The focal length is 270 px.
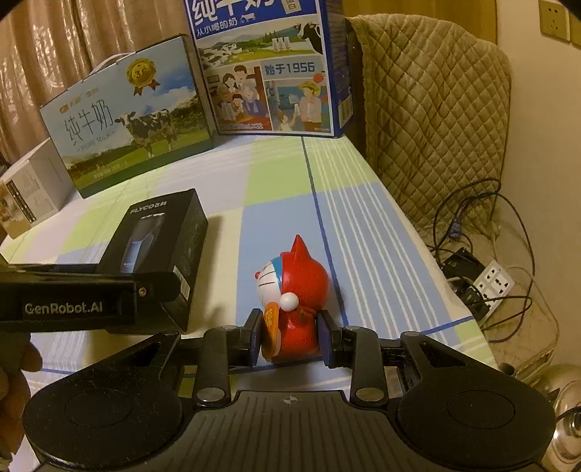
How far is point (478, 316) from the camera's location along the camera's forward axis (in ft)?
1.334

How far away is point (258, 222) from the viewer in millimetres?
260

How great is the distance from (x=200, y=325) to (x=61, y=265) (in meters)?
0.127

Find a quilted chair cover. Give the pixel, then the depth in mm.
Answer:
[436,120], 439 mm

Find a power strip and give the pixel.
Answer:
[490,280]

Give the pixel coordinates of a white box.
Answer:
(33, 192)

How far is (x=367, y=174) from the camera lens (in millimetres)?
291

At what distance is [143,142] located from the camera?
0.363 metres

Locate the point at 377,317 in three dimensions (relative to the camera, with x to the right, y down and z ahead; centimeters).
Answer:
(5.9, 4.5, 17.3)

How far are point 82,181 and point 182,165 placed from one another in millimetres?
204

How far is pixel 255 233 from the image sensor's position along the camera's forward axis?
0.249 m

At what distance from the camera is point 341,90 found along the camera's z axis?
0.328m

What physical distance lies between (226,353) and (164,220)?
0.167 metres

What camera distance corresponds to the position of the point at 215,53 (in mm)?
324

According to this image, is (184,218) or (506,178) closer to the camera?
(184,218)

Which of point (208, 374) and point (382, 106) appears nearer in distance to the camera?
point (208, 374)

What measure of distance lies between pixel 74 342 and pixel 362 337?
0.837 ft

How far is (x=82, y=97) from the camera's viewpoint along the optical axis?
273 mm

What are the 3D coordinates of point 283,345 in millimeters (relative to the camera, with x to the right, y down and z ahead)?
(-3, 45, 124)

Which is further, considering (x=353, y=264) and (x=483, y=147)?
(x=483, y=147)
